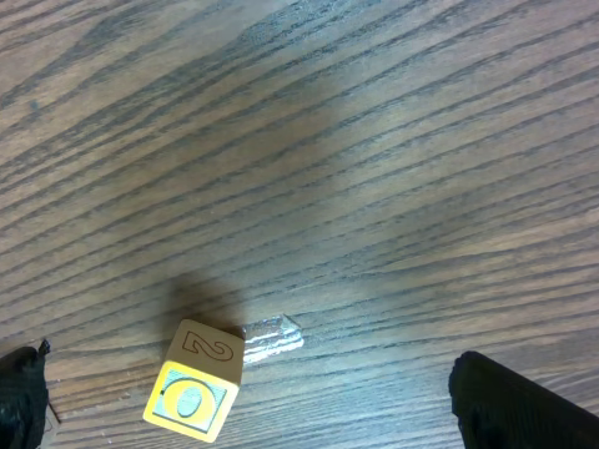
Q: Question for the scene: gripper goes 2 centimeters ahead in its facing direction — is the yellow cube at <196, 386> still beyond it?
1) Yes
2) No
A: 1
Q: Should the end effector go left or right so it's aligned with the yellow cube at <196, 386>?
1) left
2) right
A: 1
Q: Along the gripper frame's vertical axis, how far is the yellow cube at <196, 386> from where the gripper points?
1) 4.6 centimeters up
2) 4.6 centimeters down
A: 2
